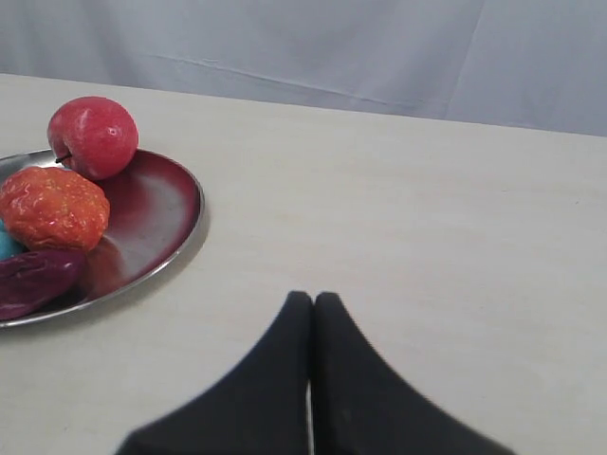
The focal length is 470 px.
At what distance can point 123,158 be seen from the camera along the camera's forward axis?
0.467 metres

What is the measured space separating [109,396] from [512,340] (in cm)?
27.5

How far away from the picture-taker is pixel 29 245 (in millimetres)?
357

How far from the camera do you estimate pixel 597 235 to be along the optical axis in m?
0.446

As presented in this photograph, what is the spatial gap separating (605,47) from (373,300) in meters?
0.774

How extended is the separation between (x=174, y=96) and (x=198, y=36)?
0.346 metres

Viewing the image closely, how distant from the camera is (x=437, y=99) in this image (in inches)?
38.58

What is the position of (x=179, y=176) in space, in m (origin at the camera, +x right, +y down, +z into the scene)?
(-0.125, -0.032, 0.476)

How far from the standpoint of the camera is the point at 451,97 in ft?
3.174

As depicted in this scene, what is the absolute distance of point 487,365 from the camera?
1.053 feet

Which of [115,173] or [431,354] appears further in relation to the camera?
[115,173]

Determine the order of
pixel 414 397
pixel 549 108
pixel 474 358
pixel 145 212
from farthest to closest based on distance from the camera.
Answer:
pixel 549 108, pixel 145 212, pixel 474 358, pixel 414 397

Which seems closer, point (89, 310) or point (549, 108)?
point (89, 310)

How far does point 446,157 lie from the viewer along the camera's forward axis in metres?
0.563

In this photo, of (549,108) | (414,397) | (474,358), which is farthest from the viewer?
(549,108)

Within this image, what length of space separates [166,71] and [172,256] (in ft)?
2.469

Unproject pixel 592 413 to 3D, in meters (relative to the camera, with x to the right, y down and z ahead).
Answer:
(0.181, 0.128, 0.294)

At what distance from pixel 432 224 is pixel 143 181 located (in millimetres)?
294

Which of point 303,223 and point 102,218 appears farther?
point 303,223

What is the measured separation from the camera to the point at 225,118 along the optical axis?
2.080ft

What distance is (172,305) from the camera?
0.355m

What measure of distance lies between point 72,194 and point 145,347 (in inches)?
5.43

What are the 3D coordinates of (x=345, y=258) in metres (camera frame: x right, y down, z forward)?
(0.037, 0.044, 0.406)
